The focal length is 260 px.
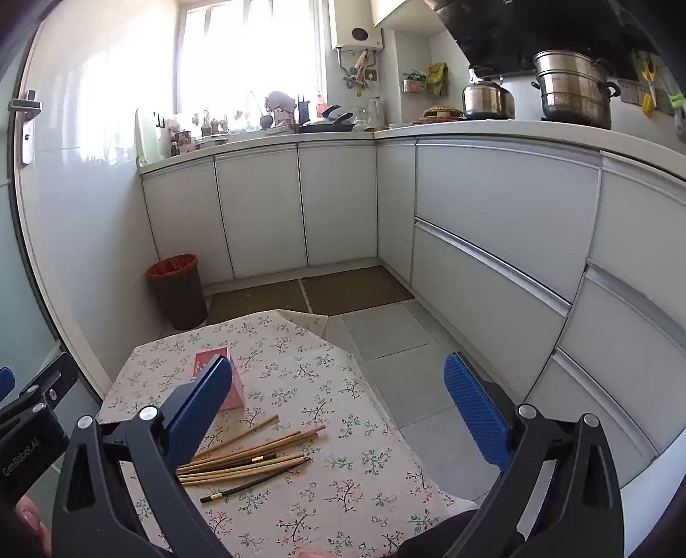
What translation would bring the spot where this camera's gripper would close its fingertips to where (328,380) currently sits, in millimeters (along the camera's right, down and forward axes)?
(-21, 160, 381)

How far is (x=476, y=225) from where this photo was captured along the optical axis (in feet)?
2.279

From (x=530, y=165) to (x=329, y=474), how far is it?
2.409 ft

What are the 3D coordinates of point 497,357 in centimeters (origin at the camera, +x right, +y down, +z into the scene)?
(48.8, 22.6, 68.4)

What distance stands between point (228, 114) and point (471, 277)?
1785mm

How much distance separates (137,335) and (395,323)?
1102 millimetres

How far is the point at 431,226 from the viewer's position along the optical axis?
93.7 centimetres

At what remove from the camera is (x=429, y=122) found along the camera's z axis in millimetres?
1167

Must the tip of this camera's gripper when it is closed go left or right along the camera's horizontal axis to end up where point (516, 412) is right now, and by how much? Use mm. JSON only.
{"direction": "right", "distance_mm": 58}

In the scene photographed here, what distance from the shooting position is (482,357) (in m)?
0.757

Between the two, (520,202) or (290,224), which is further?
(290,224)

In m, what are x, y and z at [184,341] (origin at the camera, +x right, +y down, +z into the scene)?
(-0.416, 0.157, 0.614)

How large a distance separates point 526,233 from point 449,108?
985mm

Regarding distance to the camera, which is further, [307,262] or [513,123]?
[307,262]

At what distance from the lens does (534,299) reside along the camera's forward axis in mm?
520

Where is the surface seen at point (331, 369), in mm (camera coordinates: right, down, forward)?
(-15, 181, 540)

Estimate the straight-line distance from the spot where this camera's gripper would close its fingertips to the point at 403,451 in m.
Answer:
0.345

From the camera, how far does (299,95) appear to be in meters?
1.492

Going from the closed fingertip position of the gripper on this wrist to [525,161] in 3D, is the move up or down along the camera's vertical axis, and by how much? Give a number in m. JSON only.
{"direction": "up", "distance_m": 0.322}

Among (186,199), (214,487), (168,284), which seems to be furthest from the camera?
(186,199)

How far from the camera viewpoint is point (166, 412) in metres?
0.068

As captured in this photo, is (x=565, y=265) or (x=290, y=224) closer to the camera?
(x=565, y=265)

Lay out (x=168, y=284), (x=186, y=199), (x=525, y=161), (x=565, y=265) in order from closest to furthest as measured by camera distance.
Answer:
(x=565, y=265)
(x=525, y=161)
(x=168, y=284)
(x=186, y=199)

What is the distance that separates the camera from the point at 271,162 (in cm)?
113.7

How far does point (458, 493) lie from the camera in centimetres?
44.6

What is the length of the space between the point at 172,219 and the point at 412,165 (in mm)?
1147

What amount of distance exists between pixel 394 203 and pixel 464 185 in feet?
1.652
